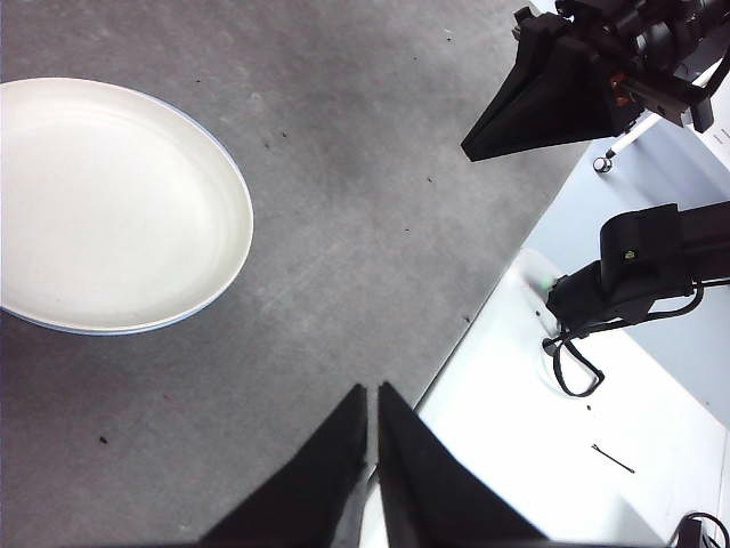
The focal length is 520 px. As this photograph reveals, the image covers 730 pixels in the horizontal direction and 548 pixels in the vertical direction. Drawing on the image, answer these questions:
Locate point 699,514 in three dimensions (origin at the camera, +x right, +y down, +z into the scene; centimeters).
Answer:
(33.9, 24.9, 53.8)

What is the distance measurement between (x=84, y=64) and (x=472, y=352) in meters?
0.41

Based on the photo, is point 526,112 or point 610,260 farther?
point 610,260

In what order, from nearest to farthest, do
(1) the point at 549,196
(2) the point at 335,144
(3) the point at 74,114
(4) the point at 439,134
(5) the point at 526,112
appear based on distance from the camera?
1. (5) the point at 526,112
2. (3) the point at 74,114
3. (2) the point at 335,144
4. (4) the point at 439,134
5. (1) the point at 549,196

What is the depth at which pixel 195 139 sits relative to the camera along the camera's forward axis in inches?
14.80

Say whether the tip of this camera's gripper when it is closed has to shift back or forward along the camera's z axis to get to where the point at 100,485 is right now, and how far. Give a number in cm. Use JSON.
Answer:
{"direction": "forward", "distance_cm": 18.2}

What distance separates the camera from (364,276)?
46.6 cm

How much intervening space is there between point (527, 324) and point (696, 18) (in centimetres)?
32.3

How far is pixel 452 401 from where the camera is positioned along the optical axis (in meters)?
0.45

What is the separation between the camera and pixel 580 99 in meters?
0.31

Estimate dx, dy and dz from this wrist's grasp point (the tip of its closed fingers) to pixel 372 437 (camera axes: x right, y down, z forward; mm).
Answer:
(-2, 97, 279)

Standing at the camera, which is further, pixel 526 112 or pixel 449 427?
pixel 449 427

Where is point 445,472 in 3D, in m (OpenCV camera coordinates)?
(0.011, 0.031, 0.081)

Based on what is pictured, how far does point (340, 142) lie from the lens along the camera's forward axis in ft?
1.72

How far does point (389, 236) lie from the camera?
50.2cm

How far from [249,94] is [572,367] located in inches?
16.69

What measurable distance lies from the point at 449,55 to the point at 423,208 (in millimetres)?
277

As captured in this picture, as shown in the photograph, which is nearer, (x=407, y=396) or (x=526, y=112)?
(x=526, y=112)

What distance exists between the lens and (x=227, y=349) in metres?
0.38

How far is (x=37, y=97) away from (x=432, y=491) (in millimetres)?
373

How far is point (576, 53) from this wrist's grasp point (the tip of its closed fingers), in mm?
260

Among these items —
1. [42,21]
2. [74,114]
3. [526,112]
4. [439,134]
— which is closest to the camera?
[526,112]

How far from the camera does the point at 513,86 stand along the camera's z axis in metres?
0.33

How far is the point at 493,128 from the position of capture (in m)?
0.34

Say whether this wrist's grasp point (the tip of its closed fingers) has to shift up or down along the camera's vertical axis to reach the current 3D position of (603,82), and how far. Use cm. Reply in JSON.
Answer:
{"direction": "up", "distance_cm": 14.0}

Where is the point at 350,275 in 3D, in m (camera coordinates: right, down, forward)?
(-0.020, 0.001, 0.460)

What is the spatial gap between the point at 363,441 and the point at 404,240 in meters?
0.41
